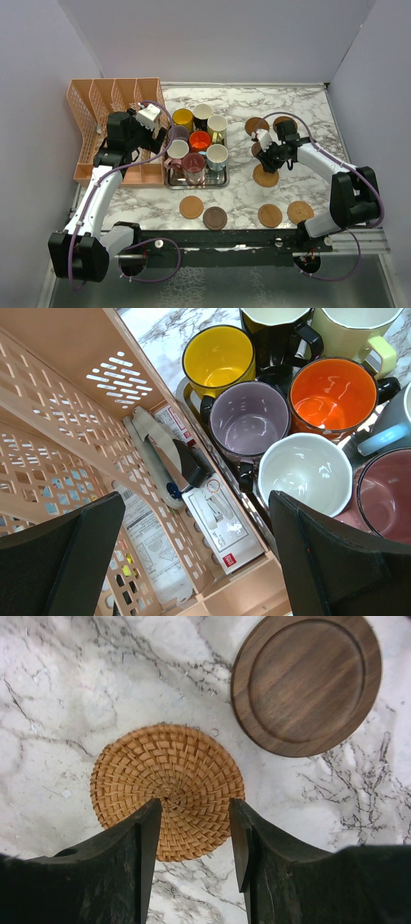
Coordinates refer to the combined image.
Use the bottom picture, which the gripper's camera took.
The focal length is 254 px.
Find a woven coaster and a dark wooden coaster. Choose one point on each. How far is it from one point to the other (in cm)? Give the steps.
Woven coaster: pixel (167, 777), depth ≈ 17.0 cm
Dark wooden coaster: pixel (306, 683), depth ≈ 14.9 cm
Gap in the image plane ≈ 10.2 cm
Depth gap = 17.0 - 14.9 = 2.1 cm
Straight-line distance = √(gap in the image plane² + depth gap²) = √(10.2² + 2.1²) = 10.4 cm
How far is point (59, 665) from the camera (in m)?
0.148
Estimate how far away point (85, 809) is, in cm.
18.4
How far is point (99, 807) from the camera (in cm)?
17.7
